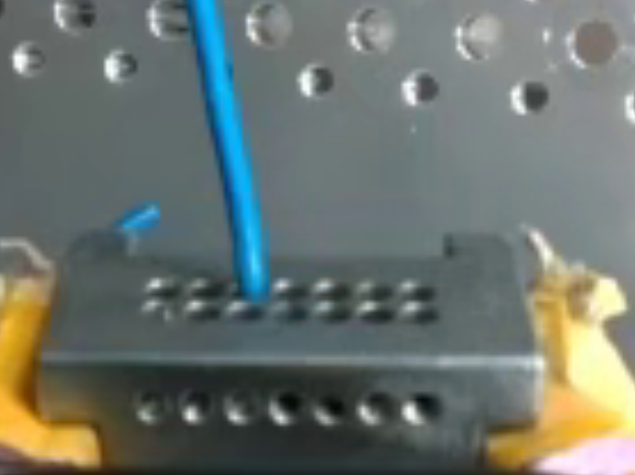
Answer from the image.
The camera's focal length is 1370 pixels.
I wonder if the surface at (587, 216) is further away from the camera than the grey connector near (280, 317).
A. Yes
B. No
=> A.
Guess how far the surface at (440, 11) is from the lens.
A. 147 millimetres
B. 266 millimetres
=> B.
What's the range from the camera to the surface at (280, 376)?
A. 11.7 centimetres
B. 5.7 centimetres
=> A.
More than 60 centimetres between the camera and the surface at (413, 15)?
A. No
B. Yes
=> A.
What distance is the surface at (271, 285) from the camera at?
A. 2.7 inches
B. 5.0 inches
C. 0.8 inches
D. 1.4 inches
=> B.
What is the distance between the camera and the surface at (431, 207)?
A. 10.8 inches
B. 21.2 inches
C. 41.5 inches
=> A.
